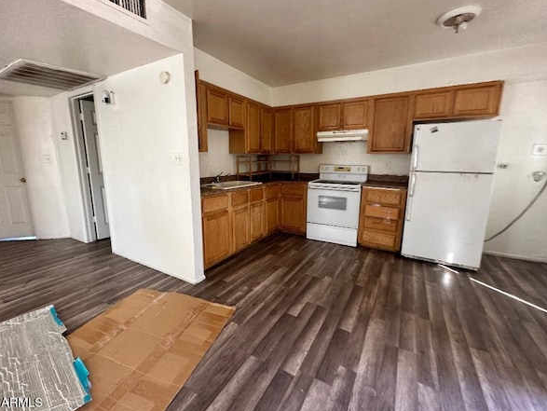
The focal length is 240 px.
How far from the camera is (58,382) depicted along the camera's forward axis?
1.42 metres

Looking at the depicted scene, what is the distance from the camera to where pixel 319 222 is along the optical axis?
12.8 feet

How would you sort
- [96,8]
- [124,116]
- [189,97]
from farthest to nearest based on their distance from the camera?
[124,116]
[189,97]
[96,8]

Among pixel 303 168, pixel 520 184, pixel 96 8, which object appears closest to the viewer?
pixel 96 8

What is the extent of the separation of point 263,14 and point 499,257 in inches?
167

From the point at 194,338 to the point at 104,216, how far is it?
3.31 meters

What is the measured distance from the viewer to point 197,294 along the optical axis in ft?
7.89

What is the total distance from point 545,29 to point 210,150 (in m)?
4.03

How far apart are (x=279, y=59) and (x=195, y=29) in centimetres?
120

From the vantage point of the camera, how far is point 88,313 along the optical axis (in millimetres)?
2081

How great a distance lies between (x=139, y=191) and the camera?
2.82 meters

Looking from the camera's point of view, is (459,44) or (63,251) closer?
(459,44)

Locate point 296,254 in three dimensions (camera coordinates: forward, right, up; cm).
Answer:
(339, 32, -69)

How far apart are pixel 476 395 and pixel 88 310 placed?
2957 mm

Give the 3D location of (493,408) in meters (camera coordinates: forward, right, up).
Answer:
(1.38, 1.21, -1.12)

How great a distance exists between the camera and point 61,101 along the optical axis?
3469 mm

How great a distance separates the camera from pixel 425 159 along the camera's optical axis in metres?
3.00

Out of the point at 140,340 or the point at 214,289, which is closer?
the point at 140,340

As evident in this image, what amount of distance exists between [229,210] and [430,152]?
263 cm

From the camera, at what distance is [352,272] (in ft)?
9.54

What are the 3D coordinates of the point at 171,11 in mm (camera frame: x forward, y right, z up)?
(2000, -908, 1725)

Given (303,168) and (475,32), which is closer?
(475,32)

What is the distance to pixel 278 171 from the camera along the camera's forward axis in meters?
4.76
